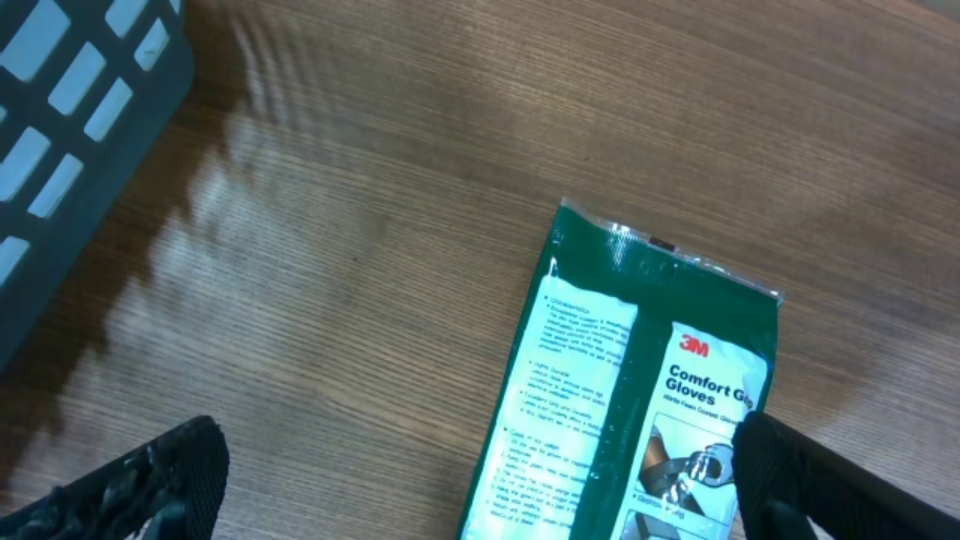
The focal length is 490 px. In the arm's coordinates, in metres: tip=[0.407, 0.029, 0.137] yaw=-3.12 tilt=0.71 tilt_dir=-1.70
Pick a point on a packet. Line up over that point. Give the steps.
Packet: pixel (638, 380)
Where the gripper would land: (440, 411)
Gap right in the picture ≈ 0.095 m
Gap up in the picture ≈ 0.016 m
Picture right, in the arm's axes = (cos(yaw), sin(yaw)) = (cos(-3.12), sin(-3.12)) = (-1.000, -0.022)
Picture up, in the arm's axes = (-sin(yaw), cos(yaw)) = (0.022, -1.000)
Move = gap right * picture right + gap up * picture up = 0.095 * (-1.000, -0.022) + 0.016 * (0.022, -1.000) = (-0.095, -0.018) m
New position = tip + move = (0.407, 0.029) + (-0.095, -0.018) = (0.312, 0.011) m
Length of the move = sqrt((-0.095)^2 + (-0.018)^2) = 0.097 m
Already lined up (within 0.02 m)? 0.097 >= 0.02, so no
